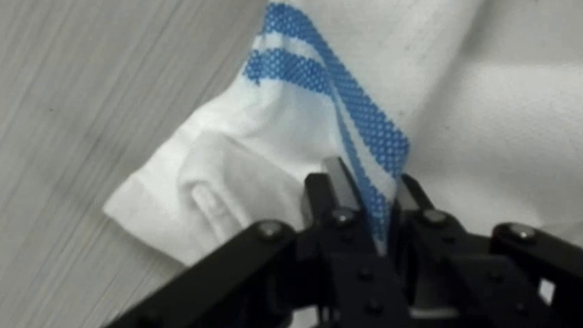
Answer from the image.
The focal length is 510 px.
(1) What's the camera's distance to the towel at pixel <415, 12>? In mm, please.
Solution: around 144 mm
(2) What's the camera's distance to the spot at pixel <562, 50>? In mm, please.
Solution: around 157 mm
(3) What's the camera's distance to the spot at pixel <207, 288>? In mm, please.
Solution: around 102 mm
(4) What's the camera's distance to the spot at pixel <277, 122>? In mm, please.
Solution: around 168 mm
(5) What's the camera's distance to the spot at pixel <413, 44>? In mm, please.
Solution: around 146 mm
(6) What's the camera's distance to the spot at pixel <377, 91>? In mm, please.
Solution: around 149 mm
